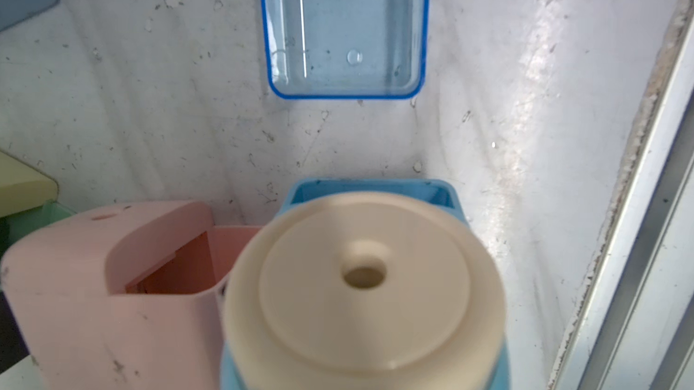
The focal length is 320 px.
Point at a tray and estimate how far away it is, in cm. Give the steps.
Pixel: (344, 10)
Edge pixels: (261, 6), (428, 6)
Span in pixels = 428 - 261 = 167 px
Actual span ≈ 6.2 cm
Distance = focal length * actual span / span in pixels = 320 * 6.2 / 167 = 11.9 cm
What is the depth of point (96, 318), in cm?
9.3
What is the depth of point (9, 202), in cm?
12.9
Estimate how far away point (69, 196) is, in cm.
14.7
